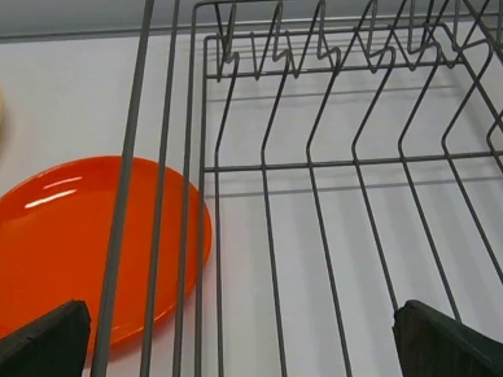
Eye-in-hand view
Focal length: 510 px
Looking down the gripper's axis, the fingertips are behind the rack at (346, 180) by 7.0in.
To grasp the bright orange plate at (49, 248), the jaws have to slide left.
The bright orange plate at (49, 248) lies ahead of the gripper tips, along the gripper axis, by 4.9in.
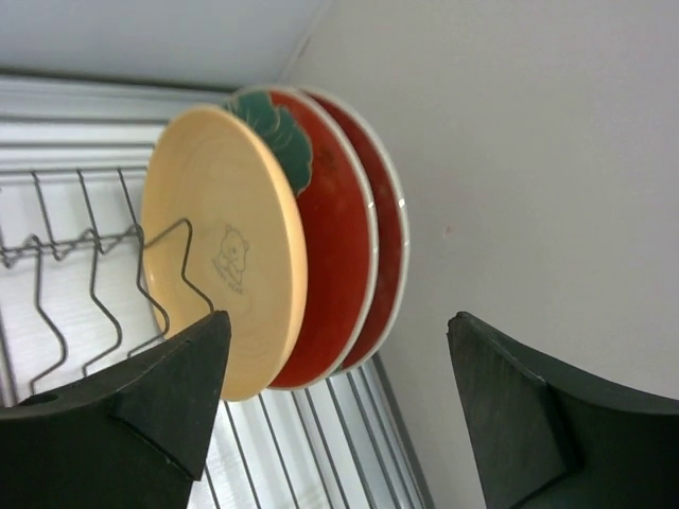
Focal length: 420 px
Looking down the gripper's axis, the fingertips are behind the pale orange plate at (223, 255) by 4.1in.
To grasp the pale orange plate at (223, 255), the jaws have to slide left.
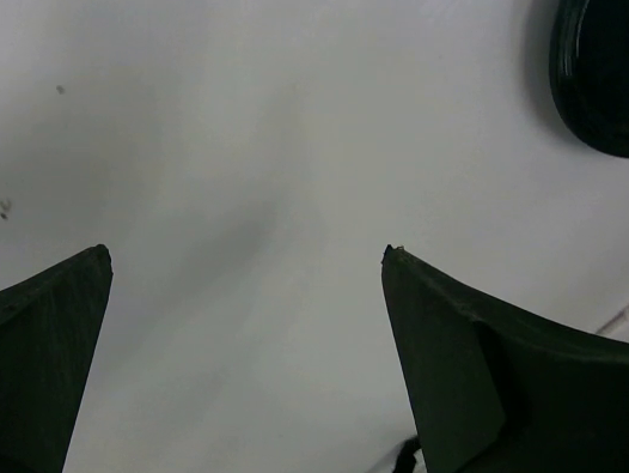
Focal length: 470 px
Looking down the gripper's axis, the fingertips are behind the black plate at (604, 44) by 4.6in.
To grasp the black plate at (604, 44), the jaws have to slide right.
